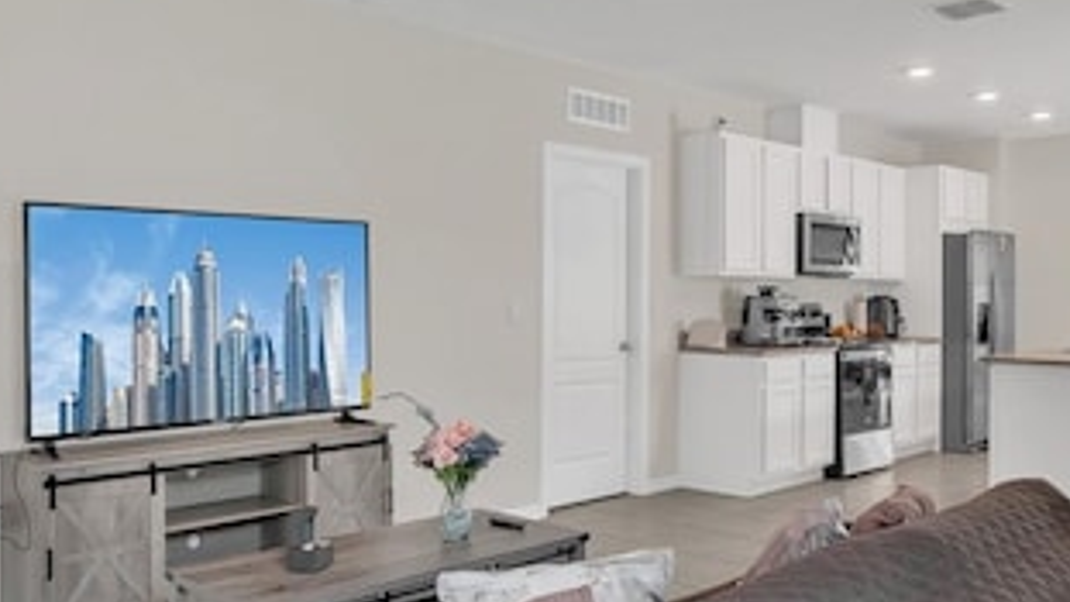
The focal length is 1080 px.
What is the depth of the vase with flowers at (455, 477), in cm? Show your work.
Edge pixels: (487, 429), (445, 540)
Actual size ≈ 35.5 cm
Apparent size = √((487 − 445)² + (540 − 429)²) = 119 px
Distance = focal length × actual size ÷ apparent size = 1080 × 35.5 ÷ 119 = 322.2 cm
